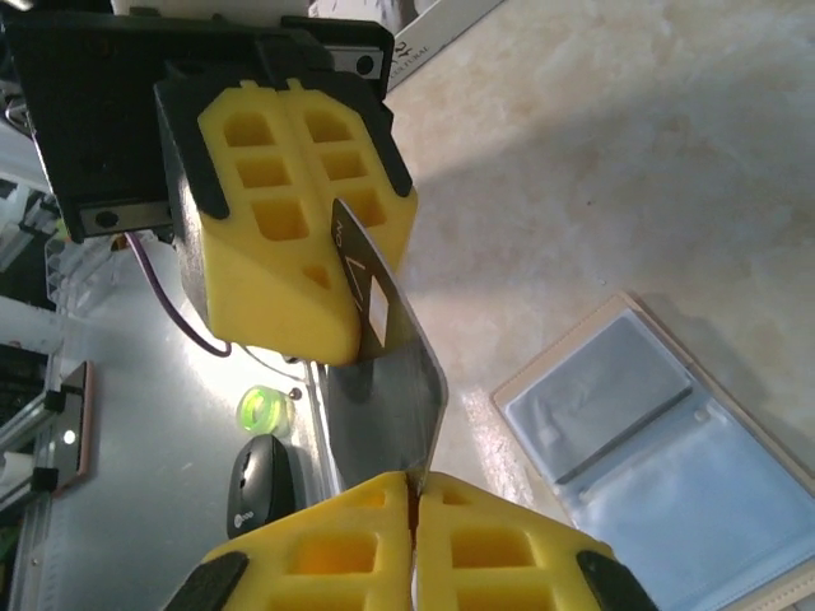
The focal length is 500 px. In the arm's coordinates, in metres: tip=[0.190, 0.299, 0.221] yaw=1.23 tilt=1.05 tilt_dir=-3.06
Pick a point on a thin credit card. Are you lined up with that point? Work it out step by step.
Thin credit card: pixel (386, 401)
Going straight down, the gripper lands at: (650, 536)
Gap right in the picture ≈ -0.002 m
Gap up in the picture ≈ 0.018 m
Picture right, in the arm's axes = (cos(yaw), sin(yaw)) = (cos(1.23), sin(1.23)) = (0.334, 0.942)
Picture up, in the arm's axes = (-sin(yaw), cos(yaw)) = (-0.942, 0.334)
Move = gap right × picture right + gap up × picture up = -0.002 × (0.334, 0.942) + 0.018 × (-0.942, 0.334) = (-0.018, 0.004) m
Target = tip + move = (0.190, 0.299) + (-0.018, 0.004) = (0.172, 0.303) m
Distance to move = √((-0.018)² + 0.004²) = 0.018 m
Lined up (within 0.02 m)? 0.018 < 0.02, so yes
